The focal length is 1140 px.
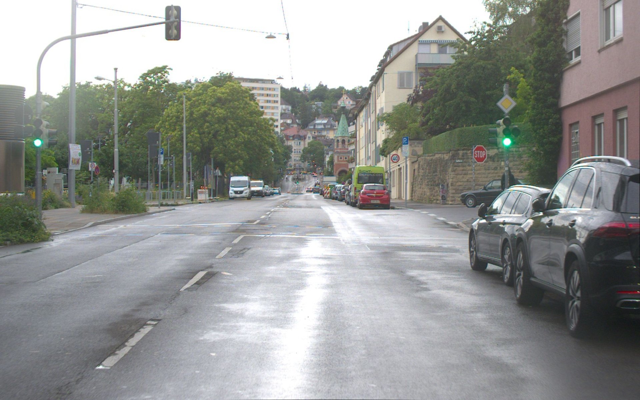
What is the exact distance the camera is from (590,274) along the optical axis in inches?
421

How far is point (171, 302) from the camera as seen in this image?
45.1 ft

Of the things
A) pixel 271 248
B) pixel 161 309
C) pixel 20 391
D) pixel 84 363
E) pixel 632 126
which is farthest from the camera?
pixel 632 126

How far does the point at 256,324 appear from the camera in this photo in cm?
1155

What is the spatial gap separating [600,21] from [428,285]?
16.6m

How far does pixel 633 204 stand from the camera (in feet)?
34.3

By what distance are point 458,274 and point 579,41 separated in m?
17.2

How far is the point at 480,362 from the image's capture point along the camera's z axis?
9552mm

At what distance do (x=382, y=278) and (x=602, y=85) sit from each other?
15.4 m

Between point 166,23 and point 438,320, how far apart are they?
21.8 m

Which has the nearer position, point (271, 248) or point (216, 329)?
point (216, 329)

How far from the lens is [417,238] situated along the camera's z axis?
94.2 ft

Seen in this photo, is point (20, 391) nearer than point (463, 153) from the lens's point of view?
Yes

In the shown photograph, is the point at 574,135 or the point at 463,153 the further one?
the point at 463,153

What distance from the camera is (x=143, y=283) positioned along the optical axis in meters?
15.9

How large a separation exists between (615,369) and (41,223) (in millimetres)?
20535

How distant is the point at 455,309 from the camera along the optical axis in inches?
535

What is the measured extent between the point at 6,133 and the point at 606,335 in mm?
42898

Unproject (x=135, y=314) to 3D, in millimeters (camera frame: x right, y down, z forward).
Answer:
(-1975, 1274, 12360)

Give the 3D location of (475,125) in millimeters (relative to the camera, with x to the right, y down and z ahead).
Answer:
(10080, -4474, 73070)

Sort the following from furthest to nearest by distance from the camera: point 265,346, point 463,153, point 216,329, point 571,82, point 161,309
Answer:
point 463,153, point 571,82, point 161,309, point 216,329, point 265,346

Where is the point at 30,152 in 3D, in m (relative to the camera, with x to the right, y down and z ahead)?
(-12.80, -1.91, 50.84)

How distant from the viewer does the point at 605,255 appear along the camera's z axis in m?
10.6
